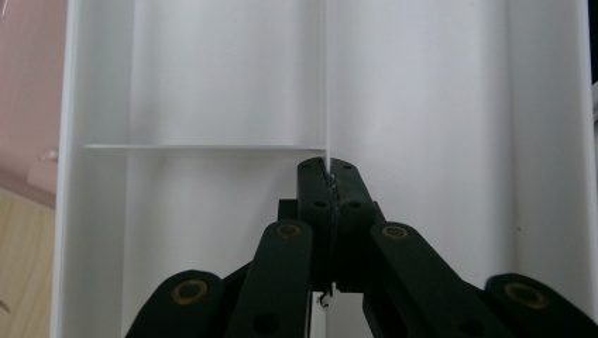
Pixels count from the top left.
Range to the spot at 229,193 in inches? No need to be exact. 6
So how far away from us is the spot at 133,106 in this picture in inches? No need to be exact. 6
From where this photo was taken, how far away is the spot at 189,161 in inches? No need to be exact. 6
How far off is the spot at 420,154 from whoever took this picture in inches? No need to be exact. 6
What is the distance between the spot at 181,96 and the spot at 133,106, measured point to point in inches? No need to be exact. 1
